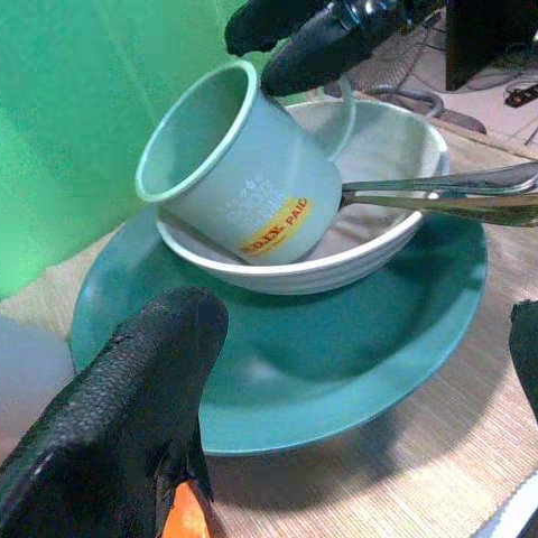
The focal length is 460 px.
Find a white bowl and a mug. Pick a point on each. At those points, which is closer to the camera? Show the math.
White bowl: at (395, 145), depth ~ 25.8 cm
Mug: at (230, 165), depth ~ 18.6 cm
Compare the depths: 18.6 < 25.8
Closer: mug
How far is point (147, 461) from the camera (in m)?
0.067
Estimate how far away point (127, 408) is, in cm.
6.2
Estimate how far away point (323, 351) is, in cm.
22.0
